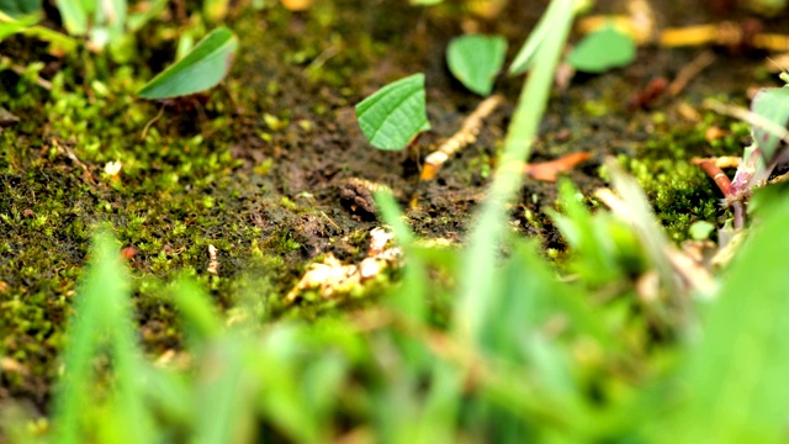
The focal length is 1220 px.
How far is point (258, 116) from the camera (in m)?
0.195
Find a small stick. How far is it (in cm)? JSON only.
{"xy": [460, 137], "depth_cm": 19.6}
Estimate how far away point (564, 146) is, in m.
0.198
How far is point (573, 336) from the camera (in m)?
0.133
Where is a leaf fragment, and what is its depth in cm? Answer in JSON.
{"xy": [195, 68], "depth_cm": 18.3}
